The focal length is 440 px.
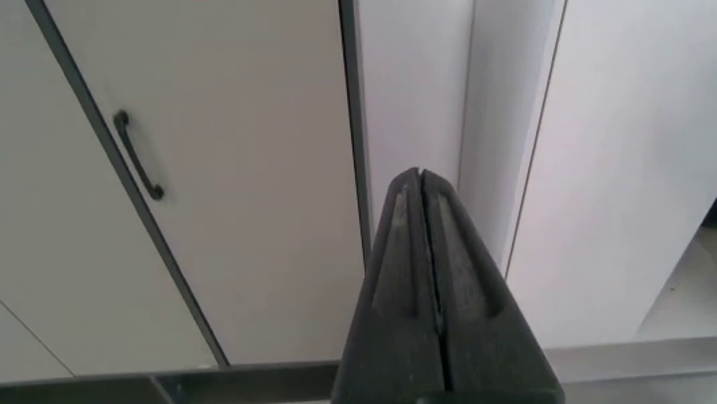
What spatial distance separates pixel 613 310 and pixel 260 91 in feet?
2.147

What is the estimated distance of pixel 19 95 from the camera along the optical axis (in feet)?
1.301

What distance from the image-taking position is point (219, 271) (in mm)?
569

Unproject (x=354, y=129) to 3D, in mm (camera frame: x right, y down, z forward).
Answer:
(-3, -72, 439)

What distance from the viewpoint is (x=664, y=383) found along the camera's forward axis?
2.431ft

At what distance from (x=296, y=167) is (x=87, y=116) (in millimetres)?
194

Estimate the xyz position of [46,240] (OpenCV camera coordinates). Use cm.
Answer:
(-35.3, 4.4, 51.3)

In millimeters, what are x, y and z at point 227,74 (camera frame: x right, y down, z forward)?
(-115, -112, 392)

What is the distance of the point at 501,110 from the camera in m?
0.538

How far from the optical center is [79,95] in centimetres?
39.8

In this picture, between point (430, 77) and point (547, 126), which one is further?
point (430, 77)

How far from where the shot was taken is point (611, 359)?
78.4 cm

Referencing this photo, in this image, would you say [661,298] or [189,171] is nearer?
[189,171]

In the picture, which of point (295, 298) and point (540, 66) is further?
point (295, 298)

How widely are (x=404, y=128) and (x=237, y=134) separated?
397 millimetres

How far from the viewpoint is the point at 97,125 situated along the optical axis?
418 millimetres

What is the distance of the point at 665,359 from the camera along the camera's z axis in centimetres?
76.9

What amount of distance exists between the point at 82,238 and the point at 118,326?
181 millimetres

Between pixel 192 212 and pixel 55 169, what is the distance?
0.437 ft

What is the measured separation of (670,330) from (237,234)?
0.775 meters

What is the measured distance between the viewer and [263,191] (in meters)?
0.483
